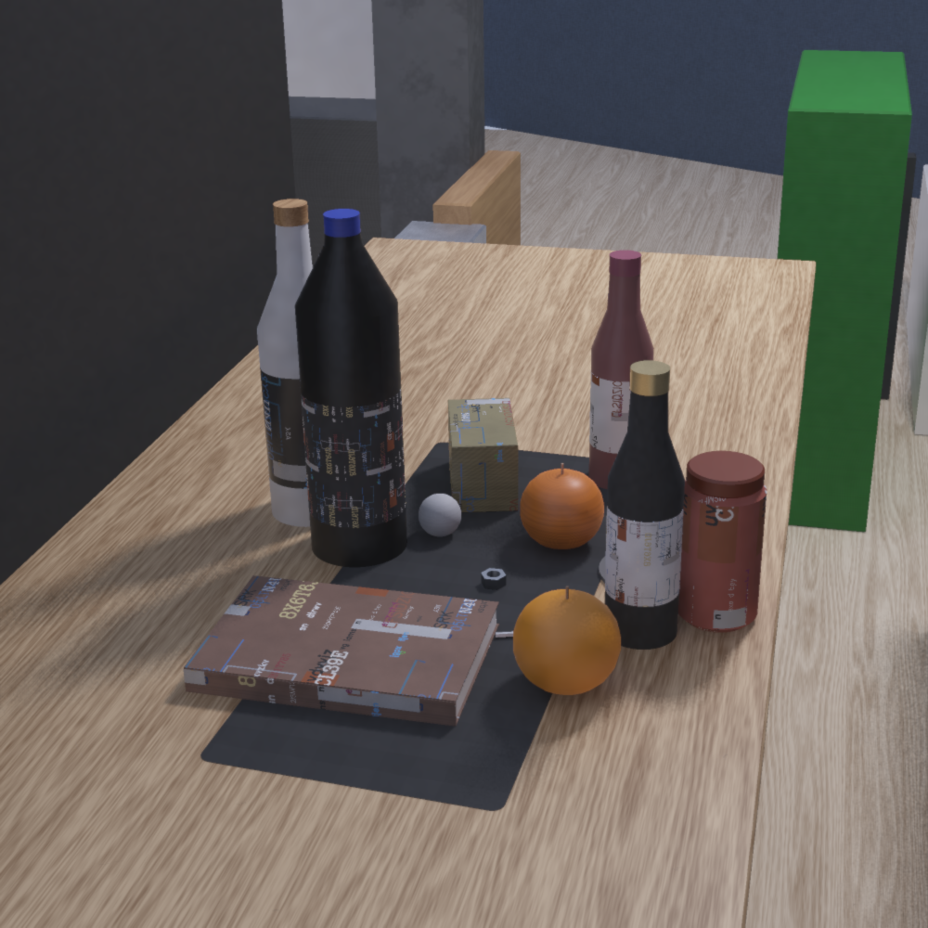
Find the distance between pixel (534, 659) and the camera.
Looks like 1.08 m.
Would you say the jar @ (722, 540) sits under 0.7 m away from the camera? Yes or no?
no
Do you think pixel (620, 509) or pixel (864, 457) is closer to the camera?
It looks like pixel (620, 509) is nearer.
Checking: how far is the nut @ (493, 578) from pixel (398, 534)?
Around 0.11 m, point to point.
